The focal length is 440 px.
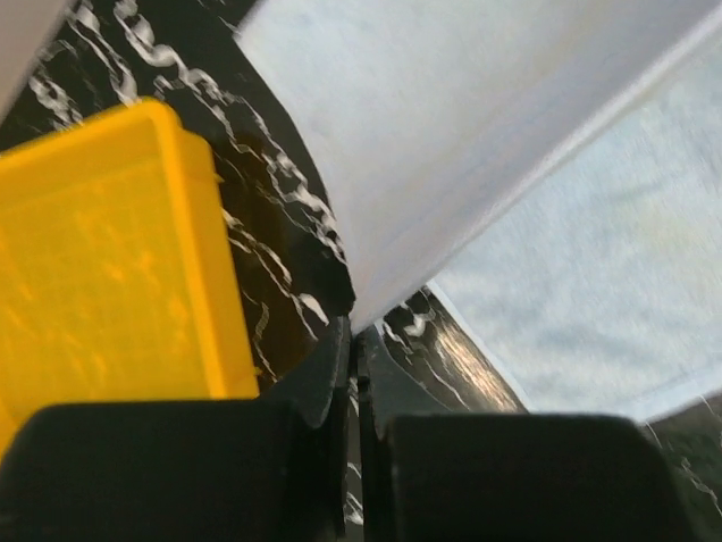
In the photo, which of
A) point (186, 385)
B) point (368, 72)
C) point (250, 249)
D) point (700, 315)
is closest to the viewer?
point (700, 315)

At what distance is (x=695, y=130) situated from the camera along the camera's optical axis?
0.243 m

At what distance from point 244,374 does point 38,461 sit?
1.021ft

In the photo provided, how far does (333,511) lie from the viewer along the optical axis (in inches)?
3.58

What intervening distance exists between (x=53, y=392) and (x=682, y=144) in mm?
544

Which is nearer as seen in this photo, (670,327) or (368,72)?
(670,327)

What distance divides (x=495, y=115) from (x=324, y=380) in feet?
0.801

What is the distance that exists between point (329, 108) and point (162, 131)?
11.2 centimetres

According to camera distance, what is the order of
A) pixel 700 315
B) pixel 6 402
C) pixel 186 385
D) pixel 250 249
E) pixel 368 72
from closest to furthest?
1. pixel 700 315
2. pixel 368 72
3. pixel 250 249
4. pixel 186 385
5. pixel 6 402

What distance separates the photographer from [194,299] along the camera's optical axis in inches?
11.39

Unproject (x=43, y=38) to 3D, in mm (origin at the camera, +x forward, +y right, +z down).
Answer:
(389, -279, -205)

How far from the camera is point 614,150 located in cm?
25.6

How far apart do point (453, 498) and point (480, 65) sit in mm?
294

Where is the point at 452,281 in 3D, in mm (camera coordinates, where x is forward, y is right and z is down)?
(294, 61, 7)

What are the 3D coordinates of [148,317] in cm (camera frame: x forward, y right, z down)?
(37.8, -18.3, 4.0)

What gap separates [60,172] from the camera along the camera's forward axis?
1.154 ft

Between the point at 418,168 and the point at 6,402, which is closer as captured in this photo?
the point at 418,168

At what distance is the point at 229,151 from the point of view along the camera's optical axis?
34.0 cm

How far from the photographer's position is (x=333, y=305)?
1.064ft

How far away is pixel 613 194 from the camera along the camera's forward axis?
0.258 meters

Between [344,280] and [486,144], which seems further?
[344,280]

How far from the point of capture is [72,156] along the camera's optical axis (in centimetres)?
32.7

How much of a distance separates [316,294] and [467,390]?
0.126m
